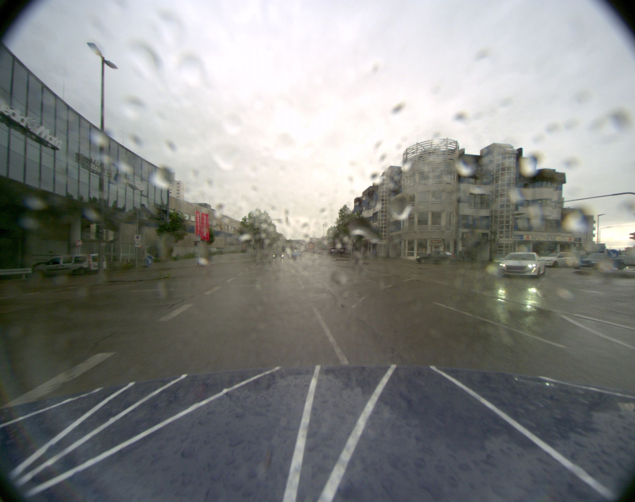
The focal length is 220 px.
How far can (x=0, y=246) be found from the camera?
71.0ft

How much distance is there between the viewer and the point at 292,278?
12627mm

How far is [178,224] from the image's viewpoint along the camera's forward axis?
34491 mm

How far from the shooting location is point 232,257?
33656mm

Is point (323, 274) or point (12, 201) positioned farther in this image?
point (12, 201)

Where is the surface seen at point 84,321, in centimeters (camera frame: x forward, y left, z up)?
(531, 556, -161)

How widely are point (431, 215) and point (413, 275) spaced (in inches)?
857

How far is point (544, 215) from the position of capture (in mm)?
34777

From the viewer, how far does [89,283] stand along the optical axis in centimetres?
1183

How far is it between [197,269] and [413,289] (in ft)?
59.6

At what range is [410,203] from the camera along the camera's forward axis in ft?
114

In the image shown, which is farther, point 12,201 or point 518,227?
point 518,227

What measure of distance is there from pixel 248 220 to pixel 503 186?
1729 inches

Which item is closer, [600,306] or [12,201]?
[600,306]

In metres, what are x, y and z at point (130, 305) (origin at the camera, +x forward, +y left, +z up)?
(6.81, 5.73, -1.57)

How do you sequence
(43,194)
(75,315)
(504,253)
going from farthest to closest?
(504,253) → (43,194) → (75,315)

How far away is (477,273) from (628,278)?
7117 millimetres

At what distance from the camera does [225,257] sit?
109 ft

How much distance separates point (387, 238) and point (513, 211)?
1976cm

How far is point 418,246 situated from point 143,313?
112ft

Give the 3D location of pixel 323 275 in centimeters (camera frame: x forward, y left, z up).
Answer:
(1401, -30, -139)

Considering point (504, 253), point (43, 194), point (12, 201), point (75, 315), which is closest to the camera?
point (75, 315)

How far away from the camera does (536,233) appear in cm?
3576
